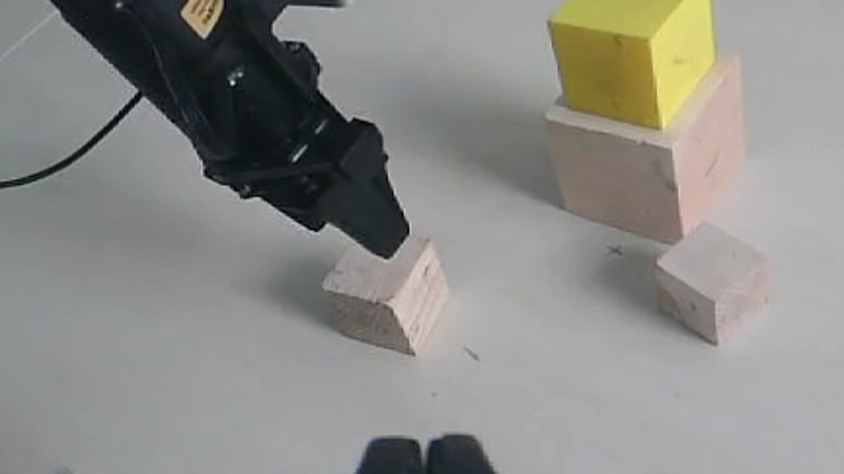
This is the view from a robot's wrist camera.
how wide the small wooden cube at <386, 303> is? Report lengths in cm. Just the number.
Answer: 7
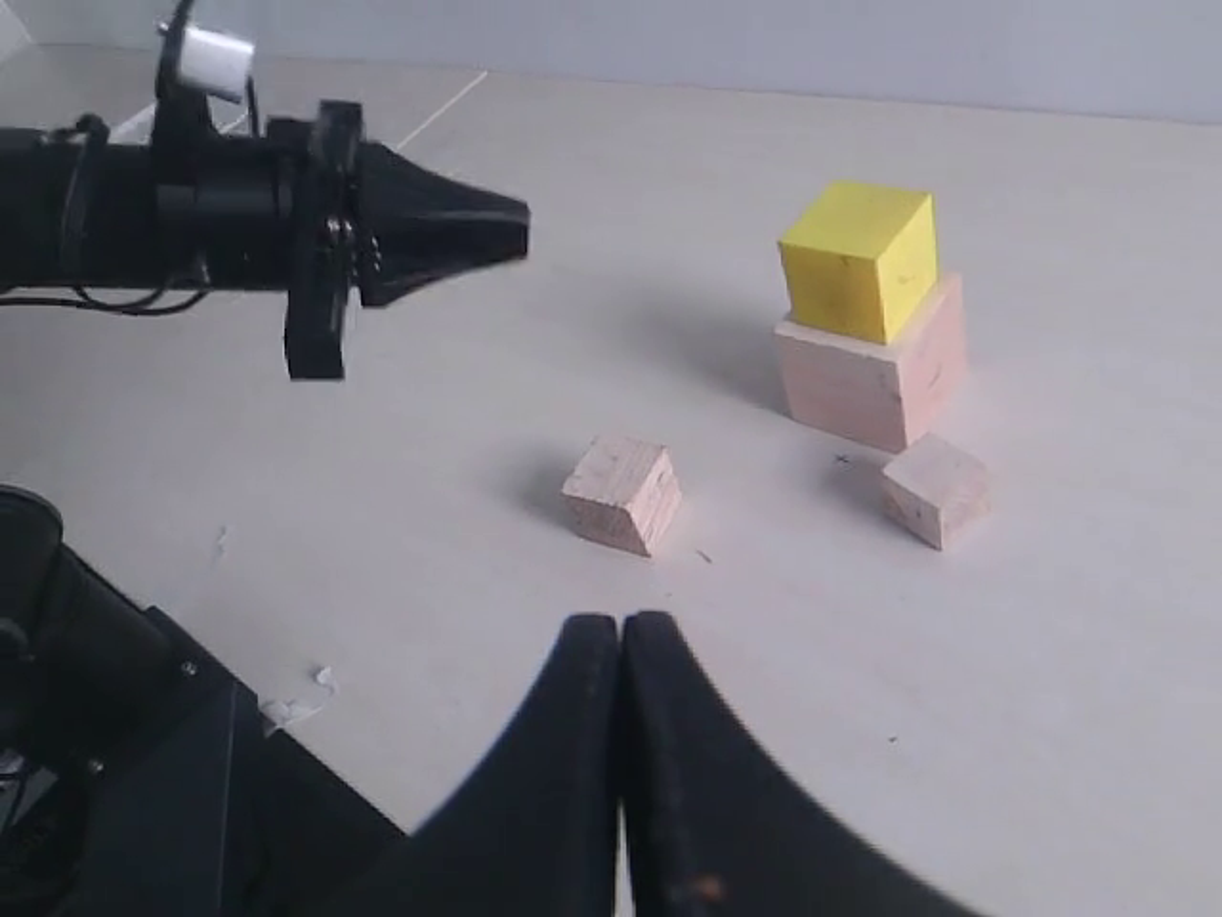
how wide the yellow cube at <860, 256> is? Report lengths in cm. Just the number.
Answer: 9
